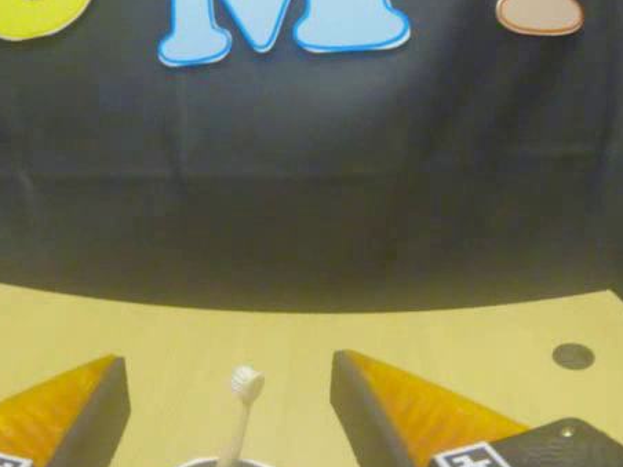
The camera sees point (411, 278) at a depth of 66.6 cm.
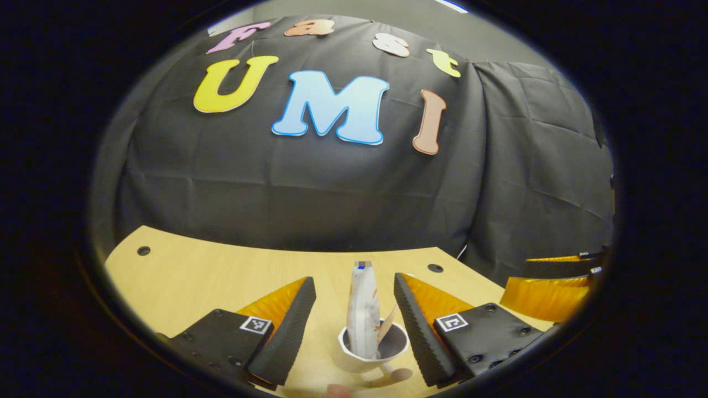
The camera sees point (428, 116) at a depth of 67.4 cm.
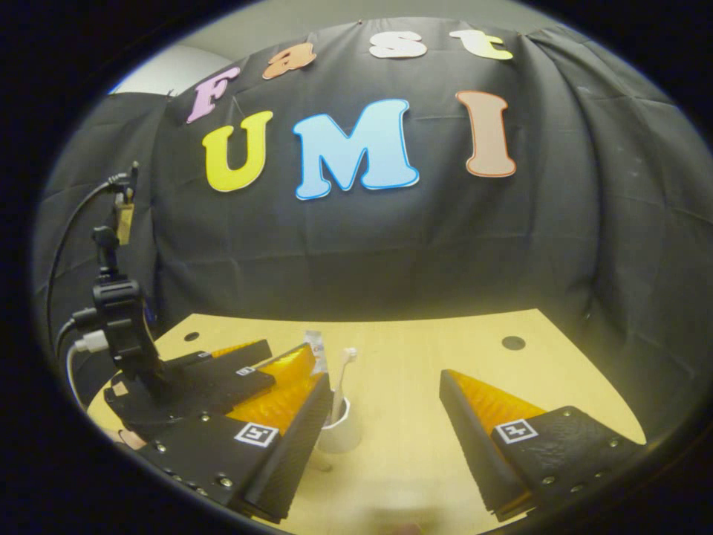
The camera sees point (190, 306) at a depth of 88.4 cm.
